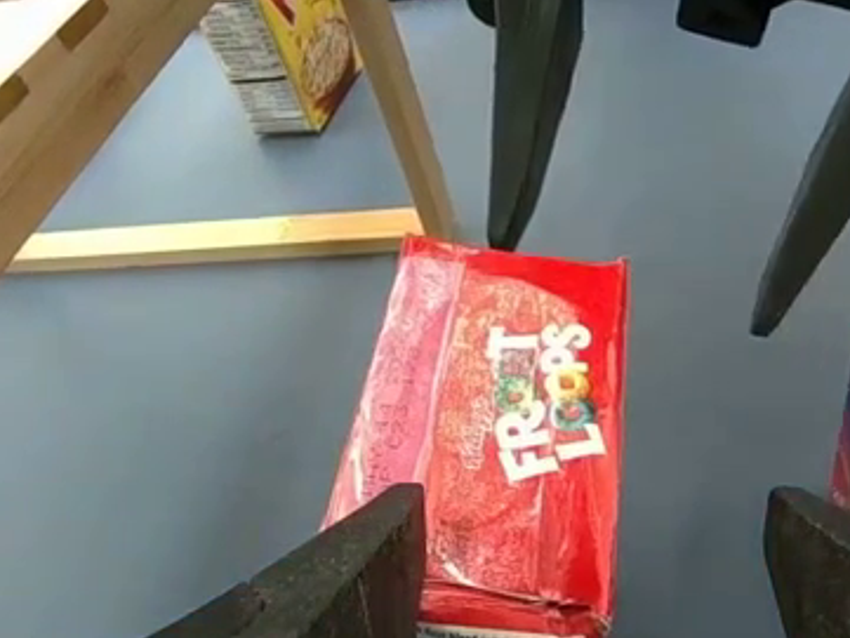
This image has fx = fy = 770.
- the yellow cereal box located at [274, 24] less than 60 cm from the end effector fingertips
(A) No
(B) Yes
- B
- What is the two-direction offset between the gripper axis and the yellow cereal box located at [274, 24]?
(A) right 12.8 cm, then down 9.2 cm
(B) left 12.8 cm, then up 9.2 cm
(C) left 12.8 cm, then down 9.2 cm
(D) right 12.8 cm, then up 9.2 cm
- B
